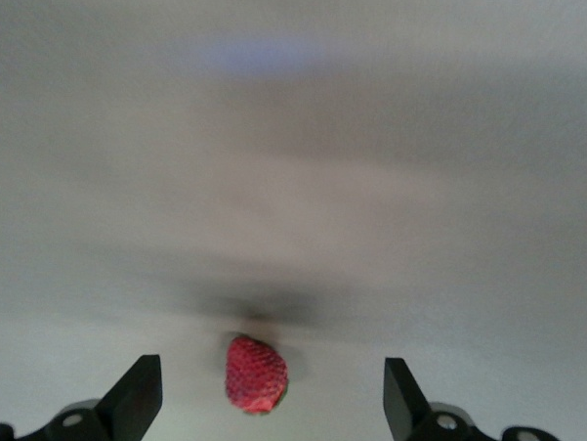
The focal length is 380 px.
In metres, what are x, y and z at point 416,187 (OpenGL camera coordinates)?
(0.049, 0.013, -0.149)

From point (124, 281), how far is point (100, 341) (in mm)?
49

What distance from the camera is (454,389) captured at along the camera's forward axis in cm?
21.6

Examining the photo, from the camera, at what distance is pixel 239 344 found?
0.626ft

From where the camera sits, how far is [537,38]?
0.120 m

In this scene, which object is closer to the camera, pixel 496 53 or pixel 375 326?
pixel 496 53

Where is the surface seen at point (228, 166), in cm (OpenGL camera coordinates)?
(-2.5, 2.1, -14.7)

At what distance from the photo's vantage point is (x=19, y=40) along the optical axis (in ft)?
0.412

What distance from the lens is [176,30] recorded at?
0.123 meters

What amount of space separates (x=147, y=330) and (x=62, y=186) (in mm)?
85

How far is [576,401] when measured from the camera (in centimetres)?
21.9

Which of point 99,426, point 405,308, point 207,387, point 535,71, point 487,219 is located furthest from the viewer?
point 207,387

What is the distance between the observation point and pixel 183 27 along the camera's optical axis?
0.122 m

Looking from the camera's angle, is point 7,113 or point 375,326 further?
point 375,326

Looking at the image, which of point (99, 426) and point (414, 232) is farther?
point (414, 232)

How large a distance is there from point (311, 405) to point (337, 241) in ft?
0.400

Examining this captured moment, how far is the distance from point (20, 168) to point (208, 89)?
84 mm

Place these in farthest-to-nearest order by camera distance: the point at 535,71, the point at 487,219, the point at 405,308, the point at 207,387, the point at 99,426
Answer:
1. the point at 207,387
2. the point at 405,308
3. the point at 487,219
4. the point at 535,71
5. the point at 99,426

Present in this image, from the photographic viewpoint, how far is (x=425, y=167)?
14.5 cm

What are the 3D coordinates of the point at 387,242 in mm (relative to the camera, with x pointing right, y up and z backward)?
(41, -10, -163)

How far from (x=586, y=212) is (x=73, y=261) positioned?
0.735 feet

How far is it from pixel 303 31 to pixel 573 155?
111 mm

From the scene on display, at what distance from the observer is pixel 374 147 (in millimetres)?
141
